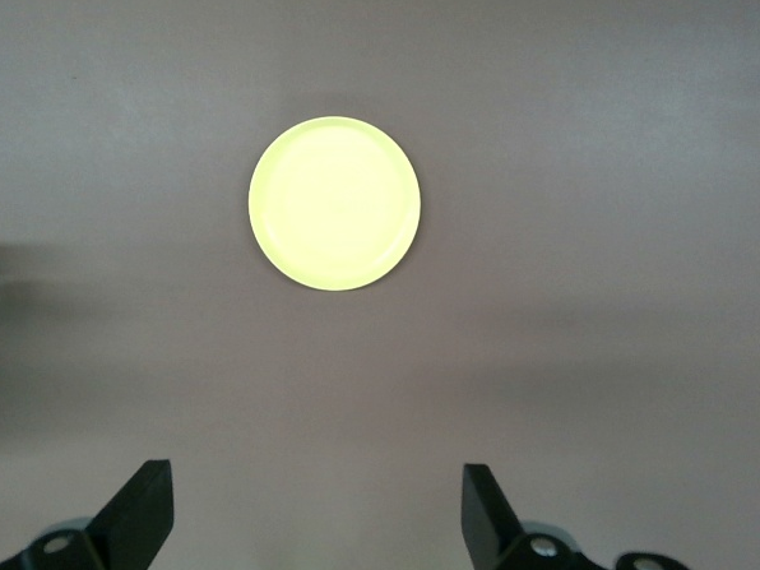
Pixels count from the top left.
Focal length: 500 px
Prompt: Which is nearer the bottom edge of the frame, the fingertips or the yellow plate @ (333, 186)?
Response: the fingertips

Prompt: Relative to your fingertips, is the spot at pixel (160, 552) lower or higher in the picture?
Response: lower

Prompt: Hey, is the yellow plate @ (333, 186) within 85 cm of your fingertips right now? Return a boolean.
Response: true

